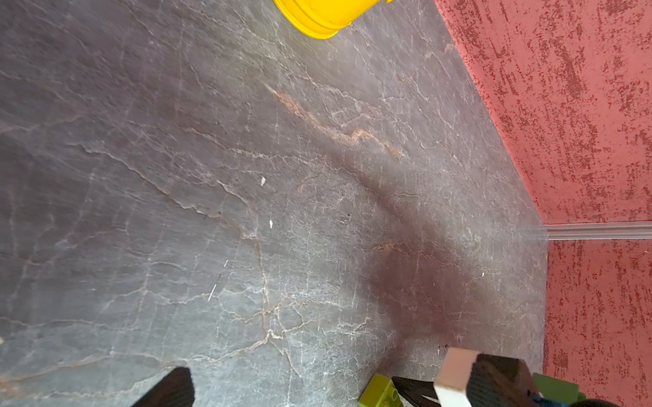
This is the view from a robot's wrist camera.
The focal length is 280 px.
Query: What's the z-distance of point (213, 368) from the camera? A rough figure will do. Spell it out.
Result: Seventeen centimetres.
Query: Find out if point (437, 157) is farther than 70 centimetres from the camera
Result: No.
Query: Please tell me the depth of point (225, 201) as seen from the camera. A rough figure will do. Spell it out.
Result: Nineteen centimetres.
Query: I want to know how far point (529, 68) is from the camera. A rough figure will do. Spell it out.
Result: Forty-eight centimetres.
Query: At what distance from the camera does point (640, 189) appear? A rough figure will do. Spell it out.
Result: Sixty-two centimetres.
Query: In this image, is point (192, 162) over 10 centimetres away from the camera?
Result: Yes.
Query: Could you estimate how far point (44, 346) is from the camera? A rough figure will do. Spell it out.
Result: Twelve centimetres.
